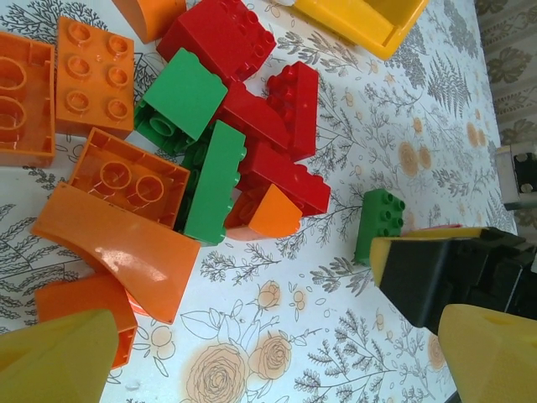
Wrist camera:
The green brick at pixel (381, 220) within 9 cm of the fingers' ends? Nope
The orange curved brick at pixel (148, 256) within 4 cm of the fingers' ends? Nope
The orange plastic cube at pixel (96, 58) within 20 cm of the fingers' ends? Yep
